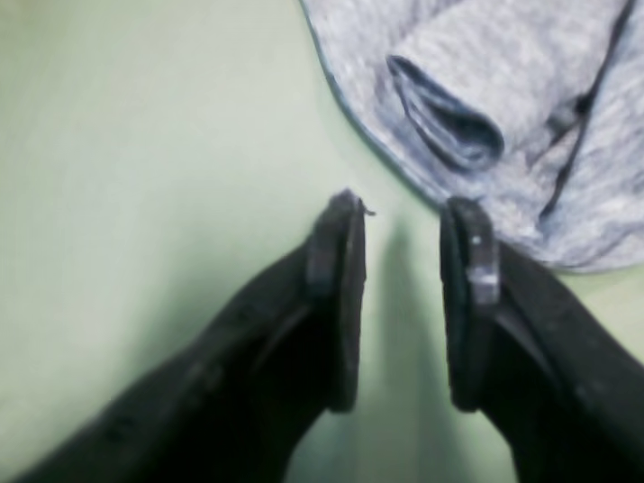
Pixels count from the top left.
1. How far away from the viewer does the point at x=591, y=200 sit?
13.6 cm
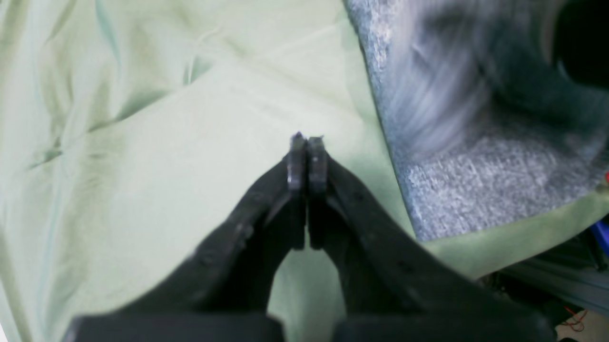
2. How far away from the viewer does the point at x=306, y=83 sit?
19.7 cm
